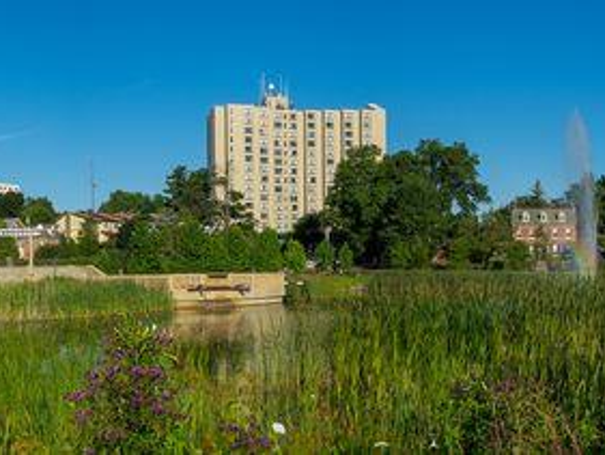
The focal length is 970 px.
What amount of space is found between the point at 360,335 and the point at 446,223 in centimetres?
6106

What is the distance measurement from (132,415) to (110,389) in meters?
0.15

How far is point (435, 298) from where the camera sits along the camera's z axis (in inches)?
478

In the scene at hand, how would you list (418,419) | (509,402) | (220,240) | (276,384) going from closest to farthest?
1. (509,402)
2. (418,419)
3. (276,384)
4. (220,240)

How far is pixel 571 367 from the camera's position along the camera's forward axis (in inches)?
303

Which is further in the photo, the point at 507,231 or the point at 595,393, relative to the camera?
the point at 507,231

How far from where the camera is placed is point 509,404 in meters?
4.97

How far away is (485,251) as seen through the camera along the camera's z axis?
204 ft

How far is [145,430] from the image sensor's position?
432 centimetres

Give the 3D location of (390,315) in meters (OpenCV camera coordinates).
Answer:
(0.97, 0.98, 10.83)

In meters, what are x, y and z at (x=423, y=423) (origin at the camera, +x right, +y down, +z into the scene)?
(0.80, 1.31, 6.55)

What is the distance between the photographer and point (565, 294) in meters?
11.7

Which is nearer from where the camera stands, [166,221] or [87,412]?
[87,412]

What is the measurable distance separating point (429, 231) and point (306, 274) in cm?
1696

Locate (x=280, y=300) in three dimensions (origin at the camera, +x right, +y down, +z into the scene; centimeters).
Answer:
(-94, 317, 4182)

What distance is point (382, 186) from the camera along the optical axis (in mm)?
73317

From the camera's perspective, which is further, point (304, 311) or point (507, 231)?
point (507, 231)

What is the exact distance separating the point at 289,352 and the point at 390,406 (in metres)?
2.69

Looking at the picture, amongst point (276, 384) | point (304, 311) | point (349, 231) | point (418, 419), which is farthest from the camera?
point (349, 231)

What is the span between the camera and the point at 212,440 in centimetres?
518

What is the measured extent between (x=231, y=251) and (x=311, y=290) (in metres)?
10.5

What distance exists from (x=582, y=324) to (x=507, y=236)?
55864mm

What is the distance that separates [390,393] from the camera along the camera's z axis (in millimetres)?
7414
